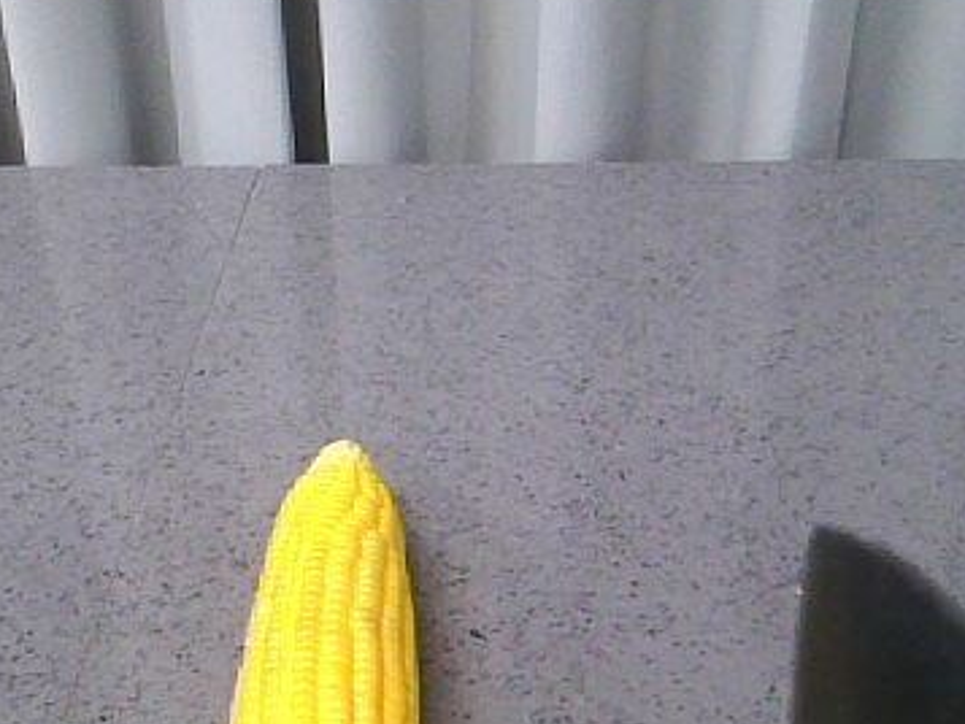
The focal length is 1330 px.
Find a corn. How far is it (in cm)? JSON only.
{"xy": [323, 701], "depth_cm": 34.0}
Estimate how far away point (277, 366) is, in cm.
56.2
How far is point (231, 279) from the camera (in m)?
0.63
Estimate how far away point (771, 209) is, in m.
0.66
